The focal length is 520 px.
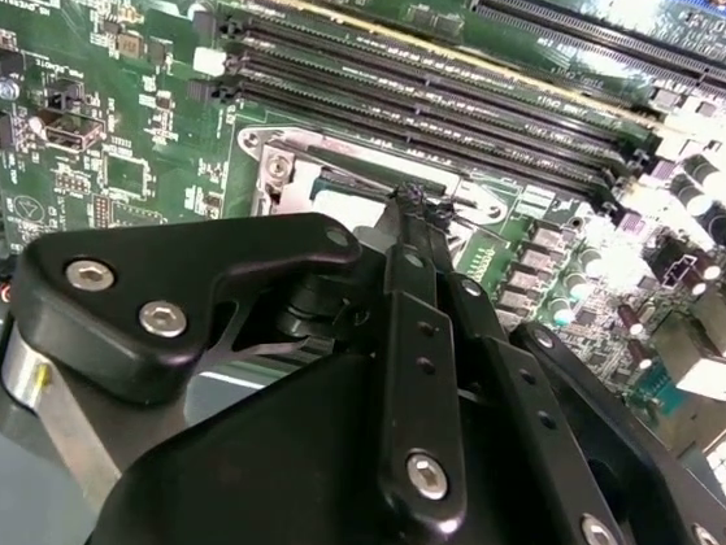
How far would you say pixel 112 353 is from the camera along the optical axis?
6.7 cm

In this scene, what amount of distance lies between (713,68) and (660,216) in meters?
0.06

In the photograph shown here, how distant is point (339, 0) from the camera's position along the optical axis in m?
0.16

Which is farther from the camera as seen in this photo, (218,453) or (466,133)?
(466,133)

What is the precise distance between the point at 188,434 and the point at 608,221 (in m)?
0.18

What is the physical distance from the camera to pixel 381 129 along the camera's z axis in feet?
0.58

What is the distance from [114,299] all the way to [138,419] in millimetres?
17

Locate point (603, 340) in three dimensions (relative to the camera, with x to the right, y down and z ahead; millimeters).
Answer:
(107, 30, 227)

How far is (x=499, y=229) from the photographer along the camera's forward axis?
0.20 m

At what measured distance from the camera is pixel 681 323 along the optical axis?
0.687 ft

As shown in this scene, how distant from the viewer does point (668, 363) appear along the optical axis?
0.684 feet

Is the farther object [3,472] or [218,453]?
[3,472]

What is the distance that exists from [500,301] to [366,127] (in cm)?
9.0

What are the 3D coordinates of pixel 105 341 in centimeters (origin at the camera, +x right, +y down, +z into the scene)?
(-3.3, 0.9, 6.7)

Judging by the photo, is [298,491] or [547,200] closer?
[298,491]

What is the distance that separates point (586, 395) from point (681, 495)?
0.02 meters

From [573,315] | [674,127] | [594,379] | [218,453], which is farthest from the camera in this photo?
[573,315]

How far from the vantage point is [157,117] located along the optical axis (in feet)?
0.60

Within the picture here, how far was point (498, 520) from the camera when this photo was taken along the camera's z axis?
70mm

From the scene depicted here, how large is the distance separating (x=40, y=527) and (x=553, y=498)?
0.622 ft

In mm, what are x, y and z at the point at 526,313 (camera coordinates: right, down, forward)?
(70, 18, 221)

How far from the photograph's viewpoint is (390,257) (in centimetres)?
11.6

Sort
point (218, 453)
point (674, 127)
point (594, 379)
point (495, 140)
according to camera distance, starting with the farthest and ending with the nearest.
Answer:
1. point (495, 140)
2. point (674, 127)
3. point (594, 379)
4. point (218, 453)
